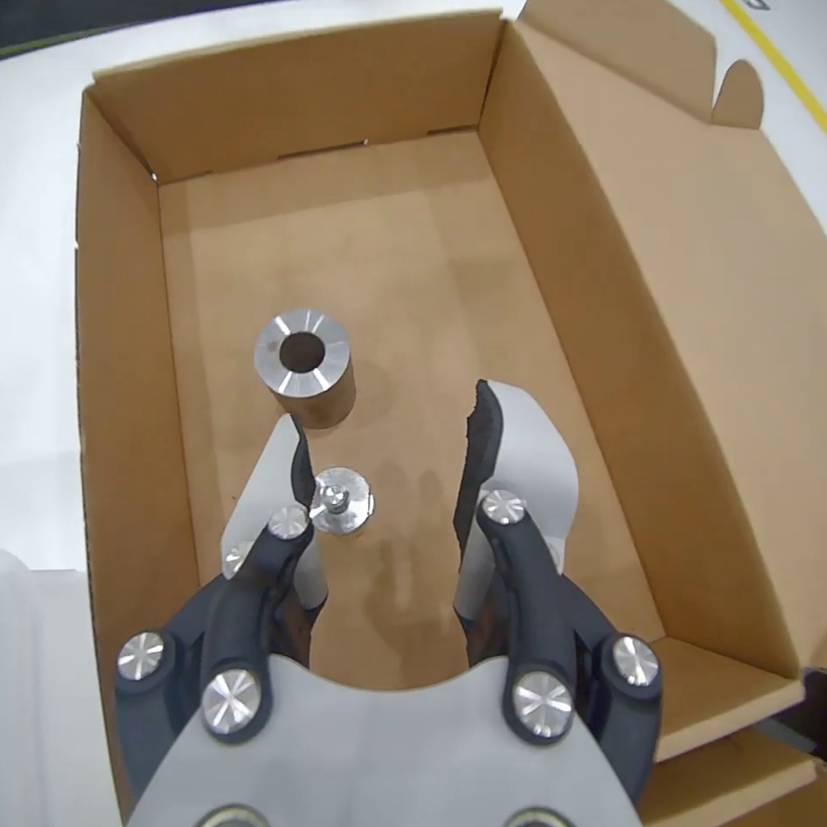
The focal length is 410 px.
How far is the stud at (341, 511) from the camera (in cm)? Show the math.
True size: about 3.0 cm
Endpoints: (338, 535), (349, 469)
Size in the image = sqrt((349 - 338)^2 + (535 - 469)^2) = 67 px
Depth = focal length * true size / size in the image = 410 * 3.0 / 67 = 18.4 cm
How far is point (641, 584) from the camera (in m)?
0.19
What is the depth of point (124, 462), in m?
0.15
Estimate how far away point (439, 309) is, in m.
0.22
